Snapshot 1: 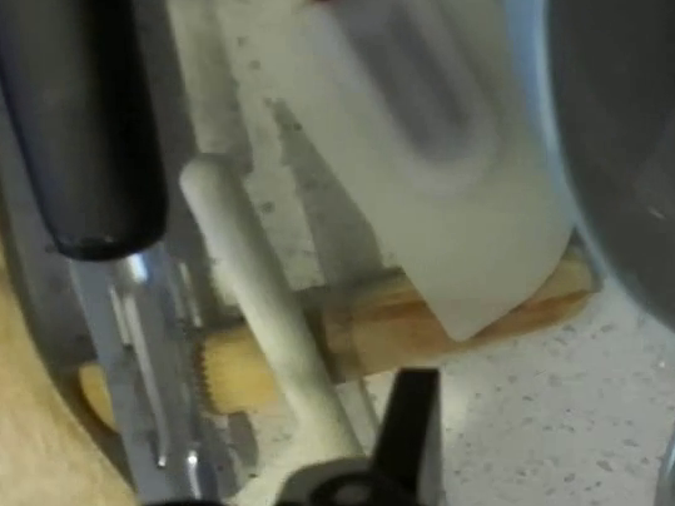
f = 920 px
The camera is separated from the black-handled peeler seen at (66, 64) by 18.5cm.
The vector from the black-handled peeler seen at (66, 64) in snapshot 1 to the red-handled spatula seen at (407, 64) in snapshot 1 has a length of 6.6cm.
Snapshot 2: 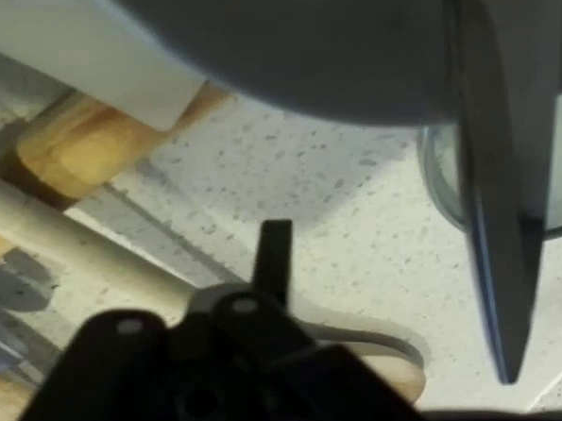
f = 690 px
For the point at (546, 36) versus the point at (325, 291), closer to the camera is the point at (546, 36).
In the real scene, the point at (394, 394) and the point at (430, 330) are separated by 24.3cm, point to point.
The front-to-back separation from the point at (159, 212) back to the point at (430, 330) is 11.6cm.
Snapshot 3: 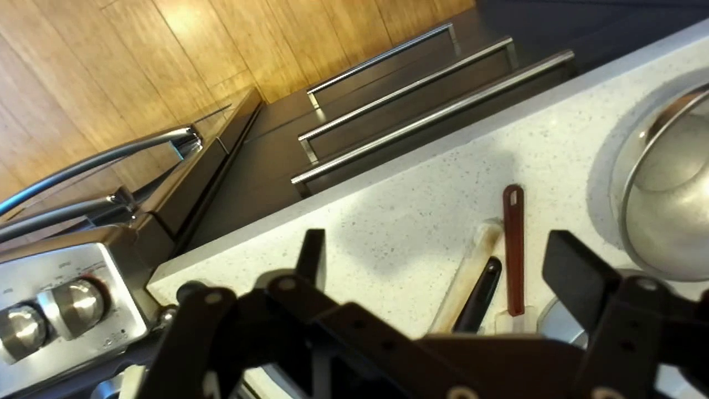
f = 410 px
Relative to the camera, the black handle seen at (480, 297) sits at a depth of 44.1cm.
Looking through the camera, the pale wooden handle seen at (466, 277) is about 43.0cm away.
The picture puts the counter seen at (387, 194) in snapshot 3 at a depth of 39.9cm.
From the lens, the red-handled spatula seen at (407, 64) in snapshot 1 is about 20.0cm away.
